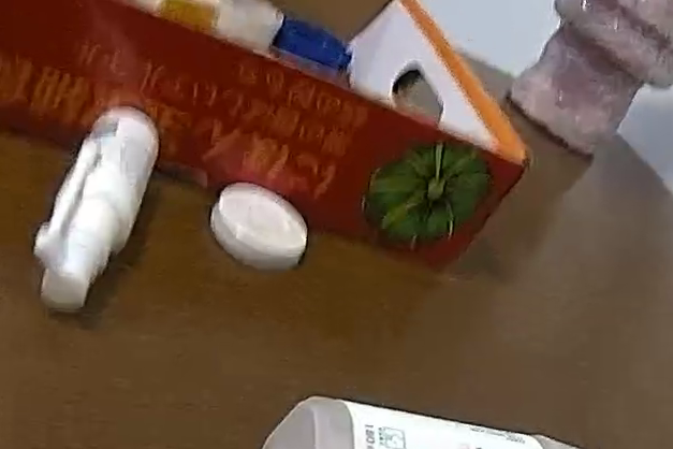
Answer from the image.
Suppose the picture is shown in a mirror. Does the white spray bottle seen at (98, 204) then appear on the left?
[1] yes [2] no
[2]

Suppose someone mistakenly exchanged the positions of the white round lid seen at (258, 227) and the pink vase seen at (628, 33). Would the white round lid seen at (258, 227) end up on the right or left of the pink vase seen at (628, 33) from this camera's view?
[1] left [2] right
[2]

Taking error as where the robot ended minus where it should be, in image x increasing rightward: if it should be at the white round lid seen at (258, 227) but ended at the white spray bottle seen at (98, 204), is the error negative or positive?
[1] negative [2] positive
[1]

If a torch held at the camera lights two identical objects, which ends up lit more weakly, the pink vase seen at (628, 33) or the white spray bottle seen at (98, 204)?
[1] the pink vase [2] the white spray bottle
[1]

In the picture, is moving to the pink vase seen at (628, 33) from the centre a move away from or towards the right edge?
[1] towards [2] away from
[1]

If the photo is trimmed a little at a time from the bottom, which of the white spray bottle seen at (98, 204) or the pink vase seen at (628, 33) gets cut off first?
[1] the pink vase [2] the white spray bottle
[2]

